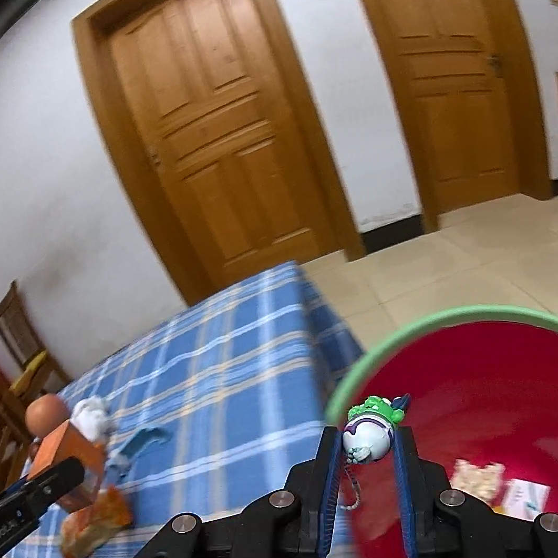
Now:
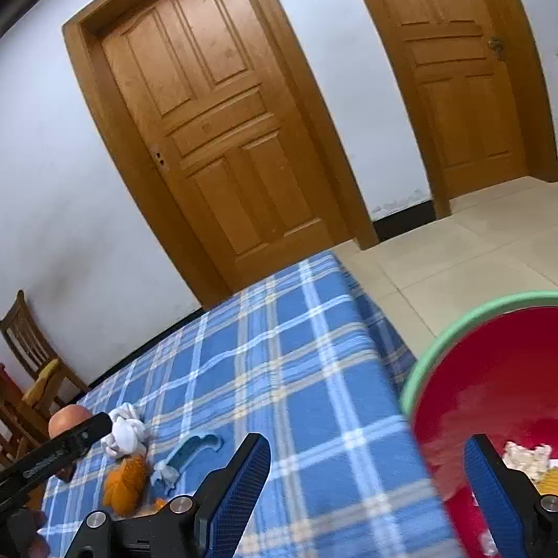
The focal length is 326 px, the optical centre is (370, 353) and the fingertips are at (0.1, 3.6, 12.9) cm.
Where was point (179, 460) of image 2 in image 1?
[131, 450]
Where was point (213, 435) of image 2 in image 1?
[159, 429]
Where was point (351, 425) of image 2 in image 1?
[276, 427]
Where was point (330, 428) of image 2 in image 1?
[258, 428]
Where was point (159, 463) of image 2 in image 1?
[113, 451]
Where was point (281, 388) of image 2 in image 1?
[224, 389]
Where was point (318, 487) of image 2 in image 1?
[237, 482]
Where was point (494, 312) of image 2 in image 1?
[437, 324]
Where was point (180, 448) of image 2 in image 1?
[132, 440]
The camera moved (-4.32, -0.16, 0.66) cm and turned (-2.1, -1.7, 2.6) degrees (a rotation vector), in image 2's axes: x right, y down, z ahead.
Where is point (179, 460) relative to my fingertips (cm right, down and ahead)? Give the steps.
In image 1: (131, 450)
Lens distortion: too large to triangulate
Depth by eye ≈ 22.2 cm
Right of the camera ≈ -15.6 cm
Down from the camera ≈ 8.8 cm
Offset = (right, down, depth) - fingertips = (-15.6, 8.8, 22.2) - (0.1, 3.6, 12.9) = (-15.7, 5.2, 9.3) cm
If I closed now, would that point be between the fingertips? no
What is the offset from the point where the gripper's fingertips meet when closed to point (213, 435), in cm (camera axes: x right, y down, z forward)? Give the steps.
In image 1: (159, 429)
Lens distortion: too large to triangulate
Depth by eye ≈ 22.6 cm
Right of the camera ≈ -12.2 cm
Down from the camera ≈ 6.4 cm
Offset = (right, down, depth) - fingertips = (-12.2, 6.4, 22.6) - (0.1, 3.6, 12.9) = (-12.3, 2.8, 9.7) cm
If I closed now, would that point be between the fingertips? no
